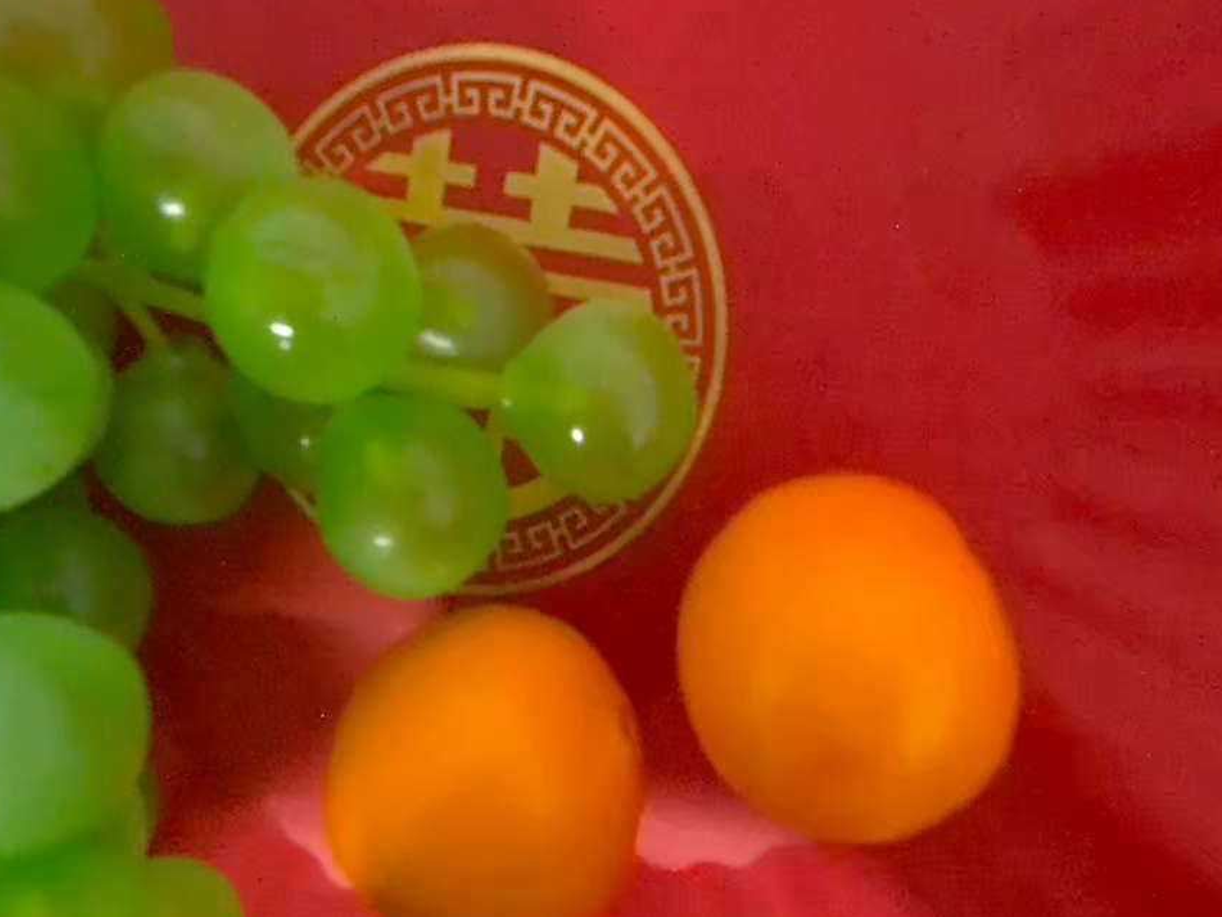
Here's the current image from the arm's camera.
Is the small round orange plastic fruit near 850,652 wider than what fits between fingers that open to 5.6 centimeters? Return a boolean. false
right or left: to end up in the horizontal centre of the frame, which way does the small round orange plastic fruit near 850,652 move? left
